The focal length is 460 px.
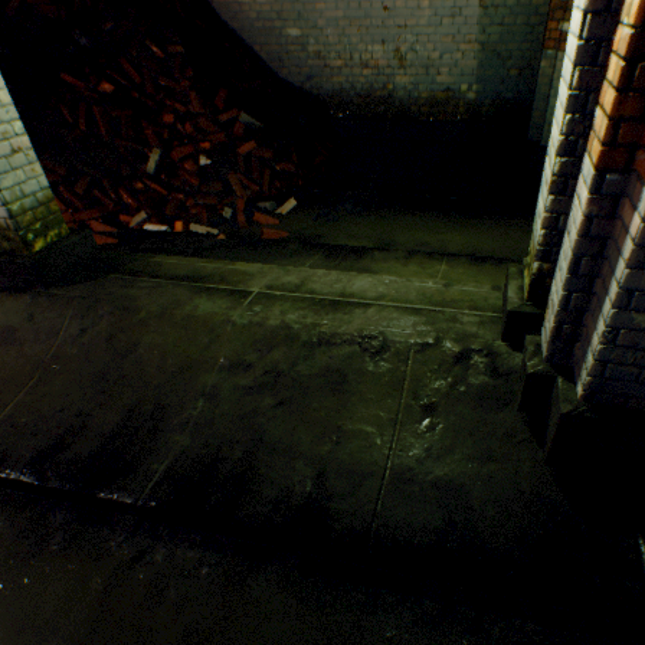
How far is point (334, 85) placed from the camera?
724cm

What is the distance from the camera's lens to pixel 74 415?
3.07m

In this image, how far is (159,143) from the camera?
21.3ft

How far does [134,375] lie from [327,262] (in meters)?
2.10

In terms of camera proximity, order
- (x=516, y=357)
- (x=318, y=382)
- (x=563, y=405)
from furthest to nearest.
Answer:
(x=318, y=382) → (x=516, y=357) → (x=563, y=405)

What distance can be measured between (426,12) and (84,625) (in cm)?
729

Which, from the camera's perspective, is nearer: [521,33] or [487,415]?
[487,415]

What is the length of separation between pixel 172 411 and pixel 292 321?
0.95 m

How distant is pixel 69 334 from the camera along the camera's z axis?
353 centimetres

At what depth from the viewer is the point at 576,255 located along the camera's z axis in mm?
2063

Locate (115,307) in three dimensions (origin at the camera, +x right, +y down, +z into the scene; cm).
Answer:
(-146, -8, 355)

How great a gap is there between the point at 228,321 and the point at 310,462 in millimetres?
1207

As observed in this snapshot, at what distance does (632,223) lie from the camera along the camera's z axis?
68.7 inches

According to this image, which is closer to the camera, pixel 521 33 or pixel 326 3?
pixel 521 33

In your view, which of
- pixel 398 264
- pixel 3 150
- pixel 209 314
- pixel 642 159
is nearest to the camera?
pixel 642 159

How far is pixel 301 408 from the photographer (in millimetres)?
2813

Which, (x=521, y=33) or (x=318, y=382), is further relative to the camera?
(x=521, y=33)

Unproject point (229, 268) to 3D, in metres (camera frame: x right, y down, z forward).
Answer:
(-0.73, -0.42, 3.93)

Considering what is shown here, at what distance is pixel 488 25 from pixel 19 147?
18.3 ft

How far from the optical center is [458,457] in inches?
95.0

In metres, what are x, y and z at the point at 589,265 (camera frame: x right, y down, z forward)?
(1.25, -0.26, 2.07)

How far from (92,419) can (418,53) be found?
623 cm

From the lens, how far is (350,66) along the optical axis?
23.1ft
